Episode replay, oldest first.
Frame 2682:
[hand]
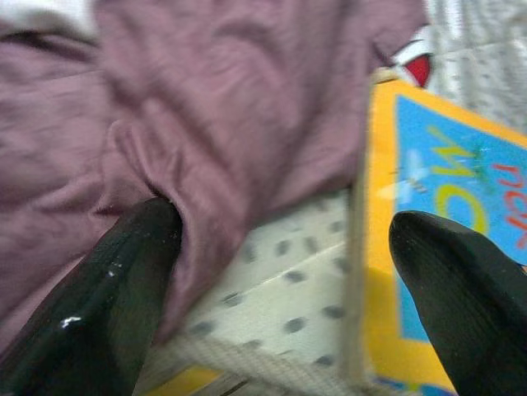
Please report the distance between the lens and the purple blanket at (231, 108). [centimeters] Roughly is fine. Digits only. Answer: 10
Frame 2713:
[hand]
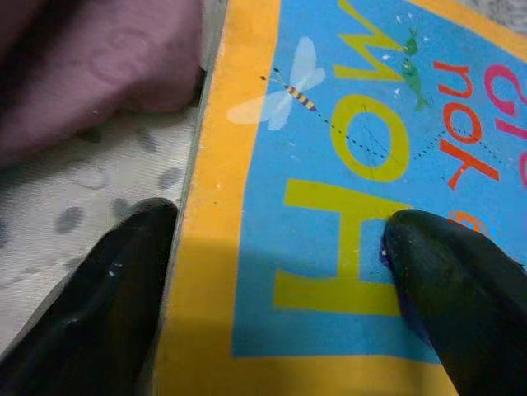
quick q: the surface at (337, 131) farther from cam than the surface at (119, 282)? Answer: Yes
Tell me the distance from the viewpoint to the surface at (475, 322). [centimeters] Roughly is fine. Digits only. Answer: 7
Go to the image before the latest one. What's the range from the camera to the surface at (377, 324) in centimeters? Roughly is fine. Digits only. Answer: 13
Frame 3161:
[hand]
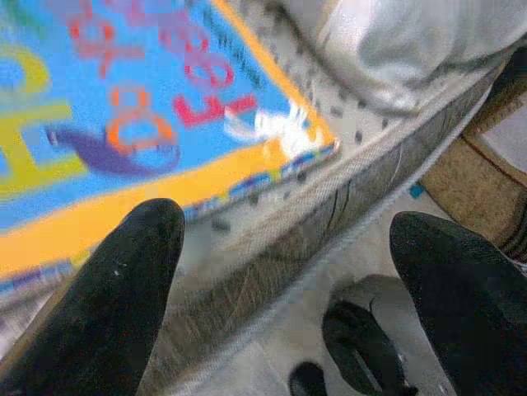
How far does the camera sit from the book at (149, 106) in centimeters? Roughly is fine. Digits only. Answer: 15
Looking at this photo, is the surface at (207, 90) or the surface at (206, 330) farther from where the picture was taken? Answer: surface at (207, 90)
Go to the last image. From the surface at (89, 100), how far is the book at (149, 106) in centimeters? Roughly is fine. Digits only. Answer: 2
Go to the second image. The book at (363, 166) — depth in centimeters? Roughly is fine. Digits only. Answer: 11
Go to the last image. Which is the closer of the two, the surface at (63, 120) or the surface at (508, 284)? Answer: surface at (508, 284)
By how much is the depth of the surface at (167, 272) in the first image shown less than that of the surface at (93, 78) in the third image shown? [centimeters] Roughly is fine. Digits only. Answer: 6
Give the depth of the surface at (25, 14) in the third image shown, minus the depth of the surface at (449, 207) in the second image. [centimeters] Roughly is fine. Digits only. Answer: 3
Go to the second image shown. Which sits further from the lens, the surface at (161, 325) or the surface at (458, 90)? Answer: surface at (458, 90)
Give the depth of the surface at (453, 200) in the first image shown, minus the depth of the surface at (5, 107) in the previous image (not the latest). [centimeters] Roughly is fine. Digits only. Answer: 9
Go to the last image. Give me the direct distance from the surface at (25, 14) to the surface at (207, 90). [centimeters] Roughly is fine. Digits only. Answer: 8
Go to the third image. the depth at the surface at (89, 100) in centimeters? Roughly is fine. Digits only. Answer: 14
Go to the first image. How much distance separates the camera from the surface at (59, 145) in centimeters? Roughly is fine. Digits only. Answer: 10
